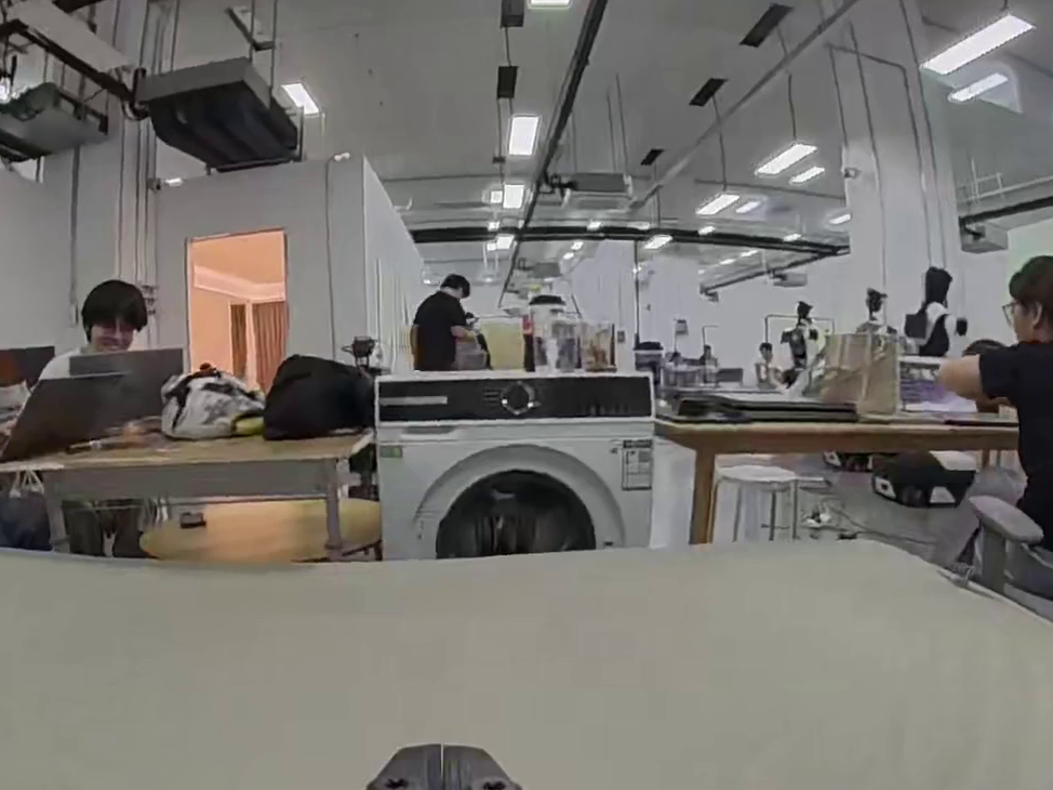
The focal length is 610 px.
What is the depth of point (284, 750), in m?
0.457
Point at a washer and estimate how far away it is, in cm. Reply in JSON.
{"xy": [487, 462], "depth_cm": 126.4}
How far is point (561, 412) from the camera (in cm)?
123.7
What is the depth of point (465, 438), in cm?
125.3
